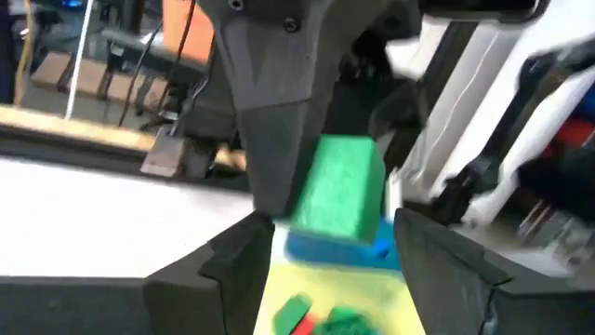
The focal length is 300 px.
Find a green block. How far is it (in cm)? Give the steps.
Position in the image: (337, 208)
Edge pixels: (331, 236), (351, 137)
Span in pixels = sqrt((351 - 331)**2 + (236 - 137)**2) = 101 px
Physical span ~ 3.3 cm
Distance = focal length * physical span / span in pixels = 300 * 3.3 / 101 = 9.8 cm
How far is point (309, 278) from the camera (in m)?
0.347
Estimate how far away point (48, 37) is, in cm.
250.9
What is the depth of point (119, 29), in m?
0.757
